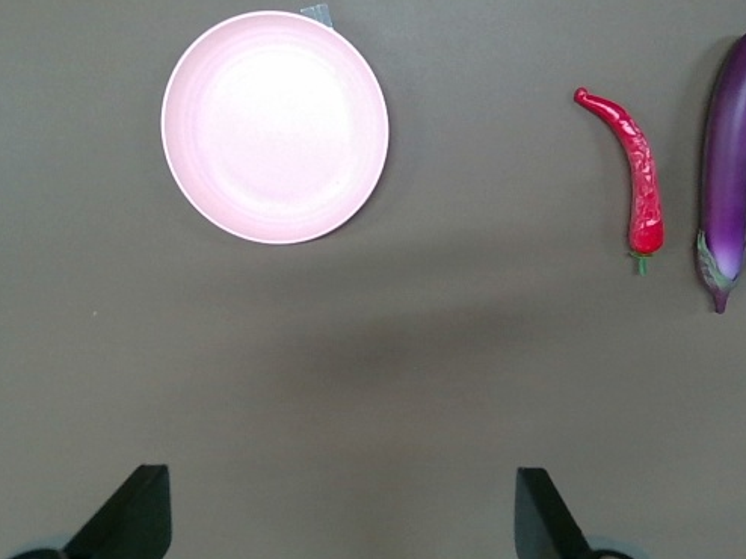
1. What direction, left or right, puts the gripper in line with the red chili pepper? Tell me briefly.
My answer: right.
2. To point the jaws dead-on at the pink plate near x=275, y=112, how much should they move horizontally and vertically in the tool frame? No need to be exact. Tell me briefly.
Just 0.08 metres to the left and 0.16 metres up.
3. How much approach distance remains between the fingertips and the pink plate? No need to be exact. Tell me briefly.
Around 0.37 metres forward.
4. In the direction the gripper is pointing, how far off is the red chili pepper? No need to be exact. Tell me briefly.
0.36 metres or so.
